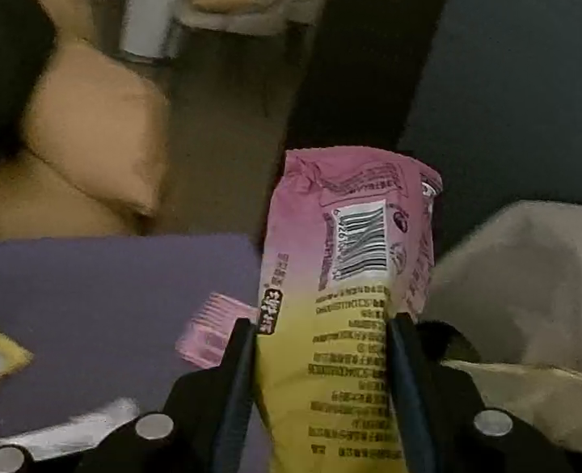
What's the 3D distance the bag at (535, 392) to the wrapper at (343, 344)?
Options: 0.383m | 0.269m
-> 0.383m
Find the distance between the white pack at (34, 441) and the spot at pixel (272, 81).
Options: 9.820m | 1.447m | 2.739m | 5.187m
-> 2.739m
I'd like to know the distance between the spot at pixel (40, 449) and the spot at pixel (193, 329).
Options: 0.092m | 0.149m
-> 0.149m
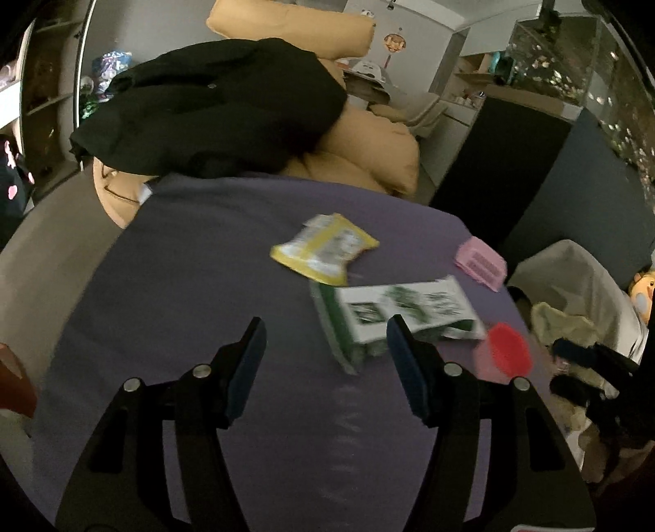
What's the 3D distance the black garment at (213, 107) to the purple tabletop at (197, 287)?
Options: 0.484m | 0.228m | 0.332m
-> 0.332m
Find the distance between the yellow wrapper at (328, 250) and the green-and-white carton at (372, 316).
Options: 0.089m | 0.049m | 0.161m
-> 0.089m
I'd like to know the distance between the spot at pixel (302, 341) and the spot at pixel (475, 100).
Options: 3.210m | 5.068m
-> 3.210m
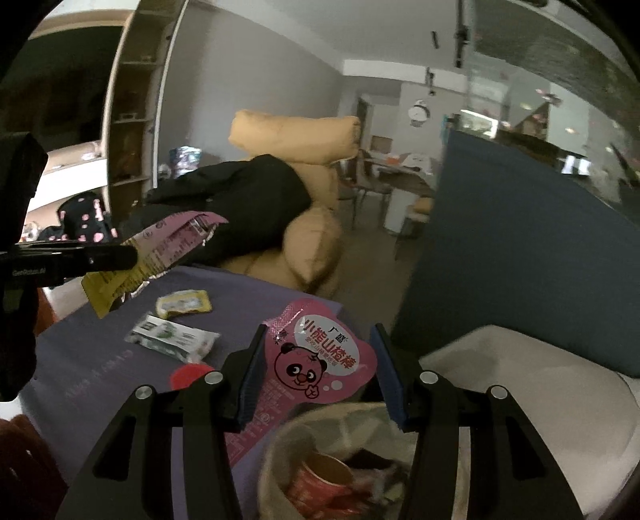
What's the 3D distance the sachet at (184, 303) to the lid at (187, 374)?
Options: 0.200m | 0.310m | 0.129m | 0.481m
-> 0.200m
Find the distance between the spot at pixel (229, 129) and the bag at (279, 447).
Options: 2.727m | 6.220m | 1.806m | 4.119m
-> 2.727m
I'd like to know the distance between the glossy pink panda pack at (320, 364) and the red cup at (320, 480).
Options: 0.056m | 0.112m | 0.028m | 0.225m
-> 0.225m
